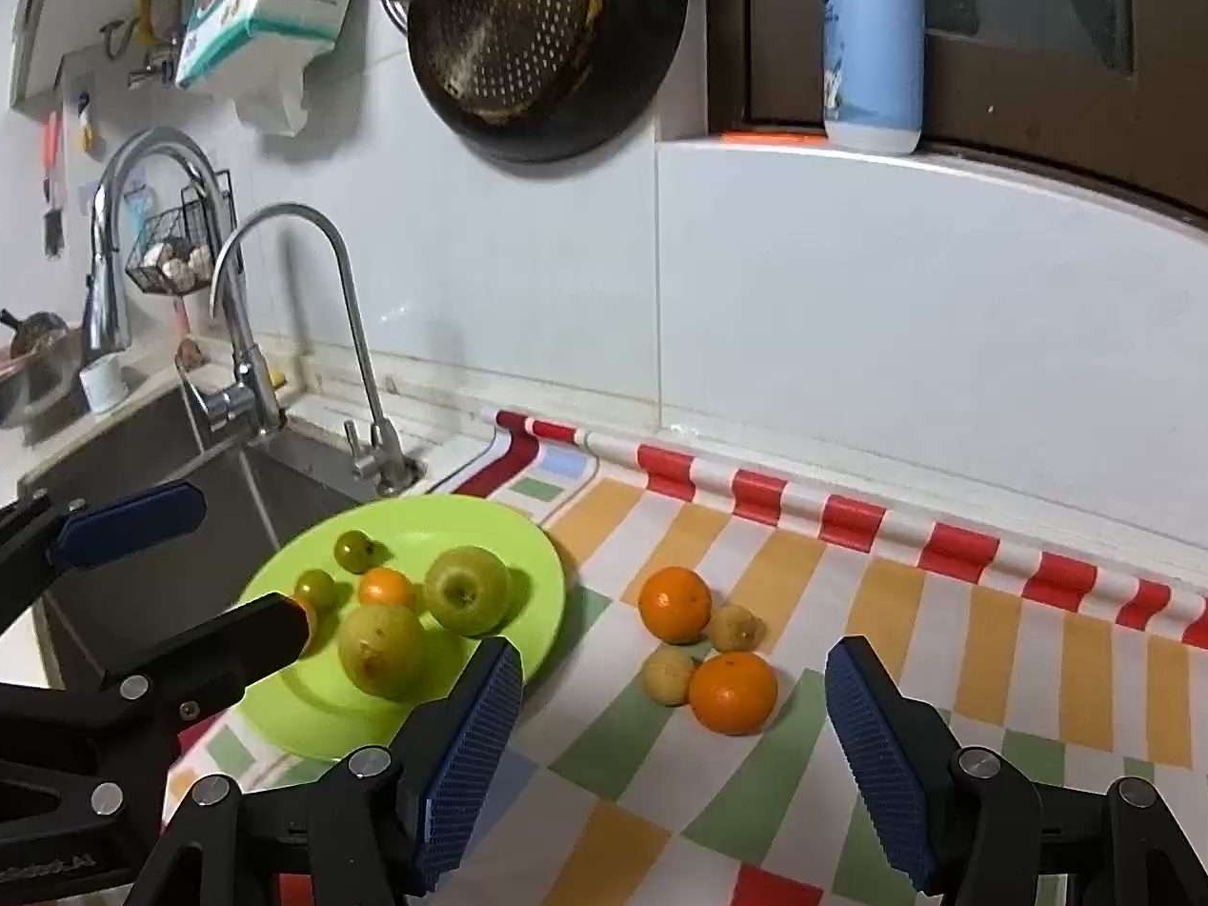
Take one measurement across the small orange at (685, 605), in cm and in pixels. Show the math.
Actual size ≈ 3.9 cm
Opposite edges: (638, 605), (711, 605)
Size in the image = 711 - 638 = 73 px
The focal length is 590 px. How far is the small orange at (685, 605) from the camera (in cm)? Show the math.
Depth = focal length · actual size / size in the image = 590 · 3.9 / 73 = 31.5 cm
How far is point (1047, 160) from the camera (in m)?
0.275
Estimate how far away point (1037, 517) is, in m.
0.329
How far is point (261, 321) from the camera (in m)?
0.664
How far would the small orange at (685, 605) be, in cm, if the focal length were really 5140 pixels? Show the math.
Depth = focal length · actual size / size in the image = 5140 · 3.9 / 73 = 274.6 cm
